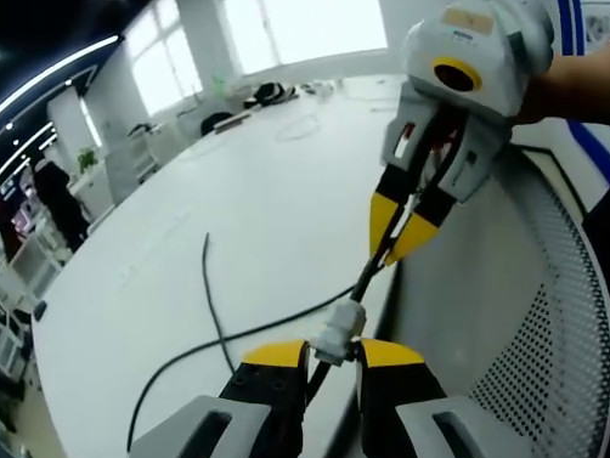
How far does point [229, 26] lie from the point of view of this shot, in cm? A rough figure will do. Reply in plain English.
In camera coordinates, point [229, 26] has a depth of 205cm.
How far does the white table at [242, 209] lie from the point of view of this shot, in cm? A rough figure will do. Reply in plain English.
In camera coordinates, the white table at [242, 209] has a depth of 60cm.
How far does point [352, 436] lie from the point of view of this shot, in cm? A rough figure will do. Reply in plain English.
In camera coordinates, point [352, 436] has a depth of 21cm.
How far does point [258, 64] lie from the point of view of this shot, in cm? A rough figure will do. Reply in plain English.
In camera coordinates, point [258, 64] has a depth of 229cm.
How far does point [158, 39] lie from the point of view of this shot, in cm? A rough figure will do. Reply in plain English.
In camera coordinates, point [158, 39] has a depth of 239cm.
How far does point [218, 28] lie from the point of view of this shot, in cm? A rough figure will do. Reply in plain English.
In camera coordinates, point [218, 28] has a depth of 209cm.
